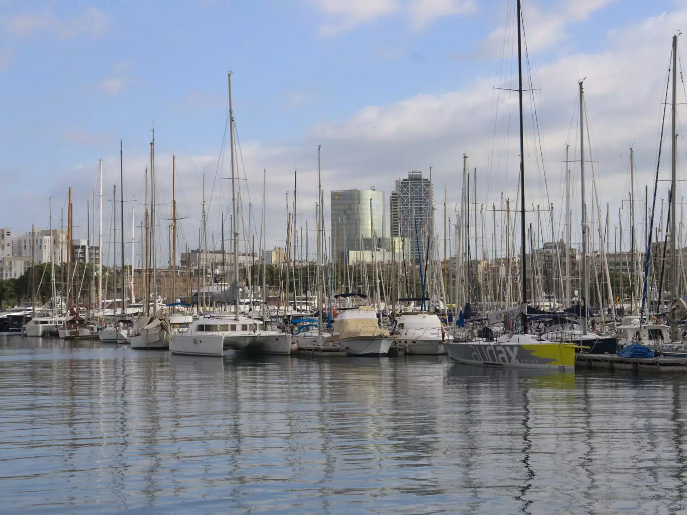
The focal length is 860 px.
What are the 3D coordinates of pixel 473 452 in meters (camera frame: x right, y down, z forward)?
(2.89, 4.33, 19.28)

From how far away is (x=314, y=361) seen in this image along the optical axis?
171ft

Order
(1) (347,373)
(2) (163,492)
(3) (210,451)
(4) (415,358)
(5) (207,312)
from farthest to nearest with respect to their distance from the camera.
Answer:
1. (5) (207,312)
2. (4) (415,358)
3. (1) (347,373)
4. (3) (210,451)
5. (2) (163,492)

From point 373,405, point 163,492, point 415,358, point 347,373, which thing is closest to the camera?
point 163,492

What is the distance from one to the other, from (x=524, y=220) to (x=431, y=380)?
31.7ft

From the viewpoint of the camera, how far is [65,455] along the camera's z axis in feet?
63.2

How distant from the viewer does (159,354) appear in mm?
62150

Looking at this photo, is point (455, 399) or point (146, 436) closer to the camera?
point (146, 436)

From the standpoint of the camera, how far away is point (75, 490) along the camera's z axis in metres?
15.8

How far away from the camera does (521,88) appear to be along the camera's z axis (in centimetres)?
4395

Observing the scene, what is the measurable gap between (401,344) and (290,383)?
2158cm

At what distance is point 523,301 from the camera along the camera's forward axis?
4110 centimetres

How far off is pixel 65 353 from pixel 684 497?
58.1 metres

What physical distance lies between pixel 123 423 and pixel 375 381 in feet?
50.3

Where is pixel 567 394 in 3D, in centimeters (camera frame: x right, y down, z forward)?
(811, 497, 3139)

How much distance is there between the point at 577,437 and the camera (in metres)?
21.3

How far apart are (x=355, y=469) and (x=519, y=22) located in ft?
107

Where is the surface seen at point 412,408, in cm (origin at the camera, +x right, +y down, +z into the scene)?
(222, 484, 2777)

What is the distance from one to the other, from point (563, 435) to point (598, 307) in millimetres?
42393

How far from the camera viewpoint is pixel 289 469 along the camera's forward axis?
57.4 feet

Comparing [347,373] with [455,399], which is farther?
[347,373]

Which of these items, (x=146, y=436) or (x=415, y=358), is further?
(x=415, y=358)

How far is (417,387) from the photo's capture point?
35.2 metres
